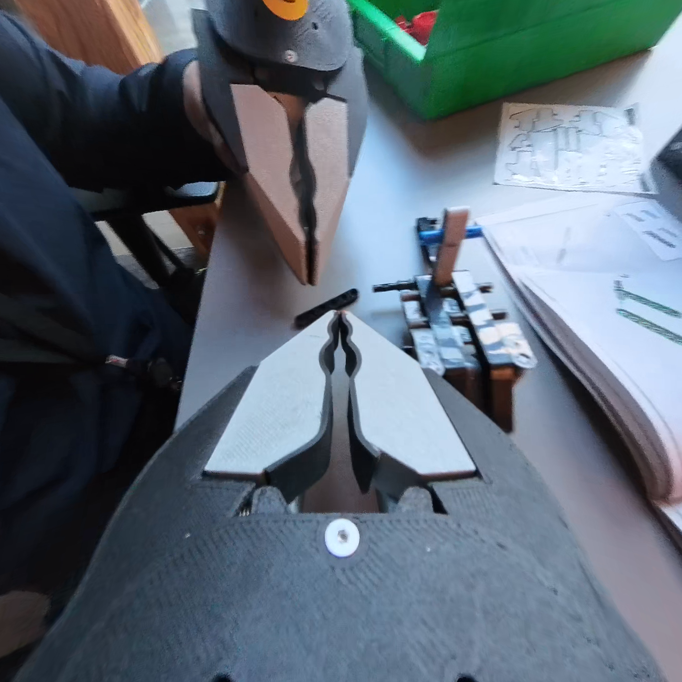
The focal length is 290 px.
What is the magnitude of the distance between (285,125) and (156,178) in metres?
0.24

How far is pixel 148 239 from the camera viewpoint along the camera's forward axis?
492 mm

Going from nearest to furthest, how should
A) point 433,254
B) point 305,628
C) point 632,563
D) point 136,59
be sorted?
point 305,628, point 632,563, point 433,254, point 136,59

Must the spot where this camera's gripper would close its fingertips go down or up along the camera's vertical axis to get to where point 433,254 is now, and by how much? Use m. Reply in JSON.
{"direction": "up", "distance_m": 0.044}

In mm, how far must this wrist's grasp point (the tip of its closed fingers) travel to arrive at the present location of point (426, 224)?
108

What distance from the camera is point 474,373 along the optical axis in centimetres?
10.4

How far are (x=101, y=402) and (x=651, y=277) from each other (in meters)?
0.41

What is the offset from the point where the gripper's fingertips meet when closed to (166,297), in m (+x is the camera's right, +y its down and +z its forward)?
(-0.271, -0.053, 0.292)

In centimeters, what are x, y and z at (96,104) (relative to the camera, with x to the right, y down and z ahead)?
(-23.3, -22.6, 27.3)

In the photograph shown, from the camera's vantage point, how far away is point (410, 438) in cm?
7.2

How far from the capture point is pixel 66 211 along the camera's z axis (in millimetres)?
241

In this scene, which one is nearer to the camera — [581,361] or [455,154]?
[581,361]

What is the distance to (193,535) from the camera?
0.05 metres

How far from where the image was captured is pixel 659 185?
8.49 inches

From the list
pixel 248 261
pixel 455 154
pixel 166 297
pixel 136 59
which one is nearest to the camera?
pixel 248 261

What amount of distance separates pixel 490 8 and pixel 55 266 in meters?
0.37

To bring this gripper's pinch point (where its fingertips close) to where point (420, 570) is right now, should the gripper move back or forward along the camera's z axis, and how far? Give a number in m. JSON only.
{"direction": "back", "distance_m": 0.107}

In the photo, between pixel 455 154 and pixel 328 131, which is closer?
pixel 328 131

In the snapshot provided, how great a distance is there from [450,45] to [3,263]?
1.167ft

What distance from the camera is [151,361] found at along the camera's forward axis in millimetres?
277

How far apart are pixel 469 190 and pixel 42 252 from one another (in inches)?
12.97

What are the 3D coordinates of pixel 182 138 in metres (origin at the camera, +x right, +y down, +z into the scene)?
(-0.141, -0.180, 0.254)

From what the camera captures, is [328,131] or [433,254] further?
[433,254]

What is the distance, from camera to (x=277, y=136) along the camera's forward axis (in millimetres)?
150

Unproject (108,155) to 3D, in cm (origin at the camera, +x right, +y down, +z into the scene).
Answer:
(-24.1, -19.3, 29.7)

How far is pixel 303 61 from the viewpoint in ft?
0.49

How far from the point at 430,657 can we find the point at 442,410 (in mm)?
50
